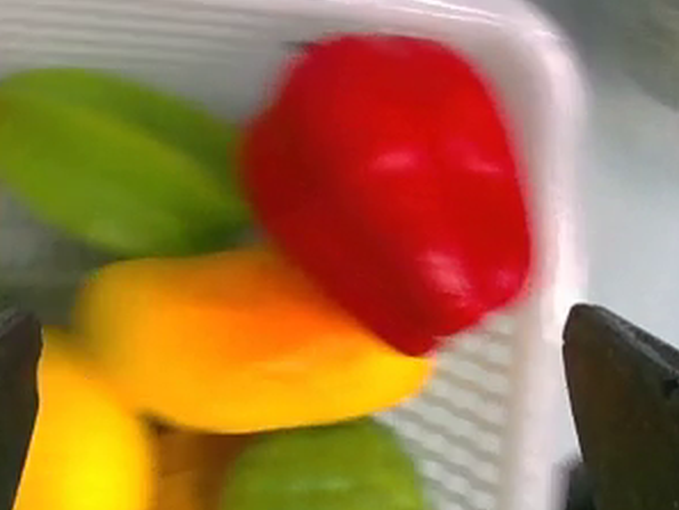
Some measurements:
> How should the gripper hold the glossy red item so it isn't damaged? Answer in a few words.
Gently, without squeezing hard
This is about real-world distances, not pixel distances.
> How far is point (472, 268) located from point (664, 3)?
around 14.4 cm
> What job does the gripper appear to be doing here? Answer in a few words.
Picking or placing produce
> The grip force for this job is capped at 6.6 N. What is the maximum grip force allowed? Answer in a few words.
6.6 N
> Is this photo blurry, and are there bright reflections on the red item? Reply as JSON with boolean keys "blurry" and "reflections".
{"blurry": true, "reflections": true}
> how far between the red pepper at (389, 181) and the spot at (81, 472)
around 13.3 cm
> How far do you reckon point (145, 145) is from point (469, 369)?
around 13.2 cm
